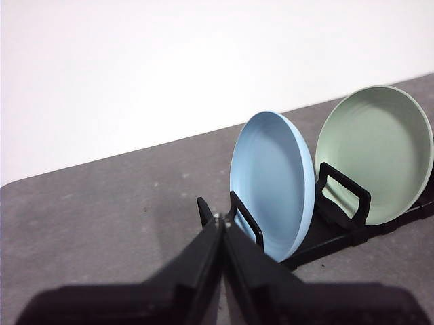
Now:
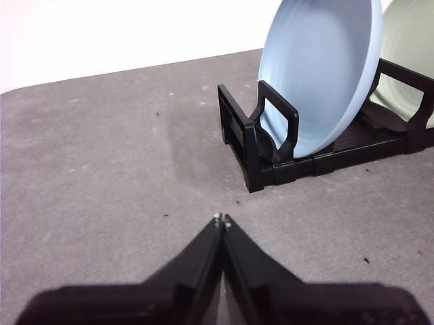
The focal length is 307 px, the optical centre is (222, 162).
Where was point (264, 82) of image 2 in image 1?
[235, 194]
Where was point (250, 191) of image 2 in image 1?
hidden
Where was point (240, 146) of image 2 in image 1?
hidden
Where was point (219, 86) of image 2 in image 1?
[198, 198]
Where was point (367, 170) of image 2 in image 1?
[322, 265]
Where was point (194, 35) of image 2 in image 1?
[172, 121]
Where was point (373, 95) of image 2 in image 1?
[325, 189]
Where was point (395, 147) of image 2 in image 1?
[343, 242]
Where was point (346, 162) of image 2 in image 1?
[305, 260]
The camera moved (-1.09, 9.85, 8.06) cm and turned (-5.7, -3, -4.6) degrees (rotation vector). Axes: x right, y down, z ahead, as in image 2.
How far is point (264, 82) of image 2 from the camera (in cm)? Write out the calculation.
In image 1: (235, 194)
Lens distortion: small
Corrected for the turn = (235, 194) rotated by (5.7, 3, 4.6) degrees = (250, 165)
Parallax in y = 165 - 82 = 83 px
Pixels from centre = 165 - 162 = 3 px
Depth = (focal length * move down - pixels from centre * move ahead) / parallax = (307 * 9.85 - 3 * 8.06) / 83 = (3023.95 - 24.18) / 83 = 2999.77 / 83 = 36.1 cm
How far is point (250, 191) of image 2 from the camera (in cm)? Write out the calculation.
In image 1: hidden, so can't triangulate
Depth ≈ 32.1 cm
